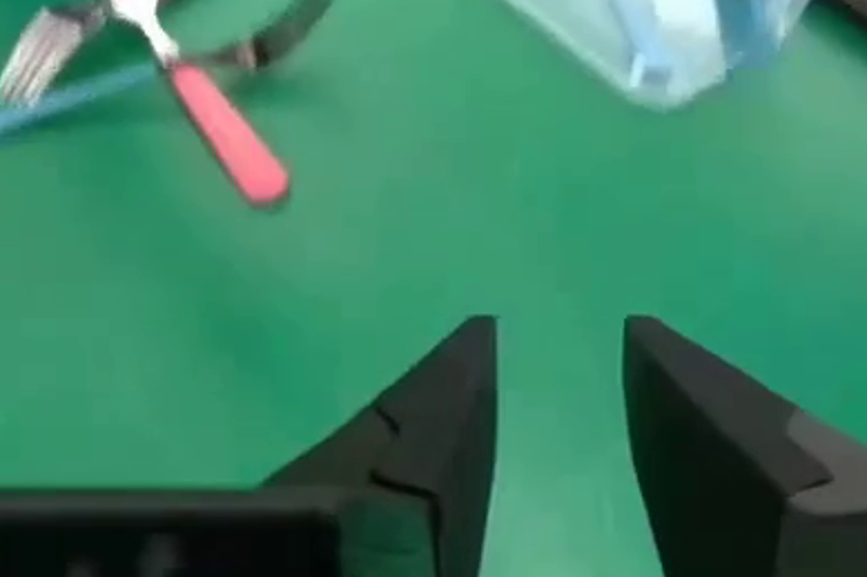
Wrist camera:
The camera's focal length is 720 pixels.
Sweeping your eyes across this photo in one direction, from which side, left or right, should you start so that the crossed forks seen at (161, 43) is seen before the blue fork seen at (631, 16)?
left
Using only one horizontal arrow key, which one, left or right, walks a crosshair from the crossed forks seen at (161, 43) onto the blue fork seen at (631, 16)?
right
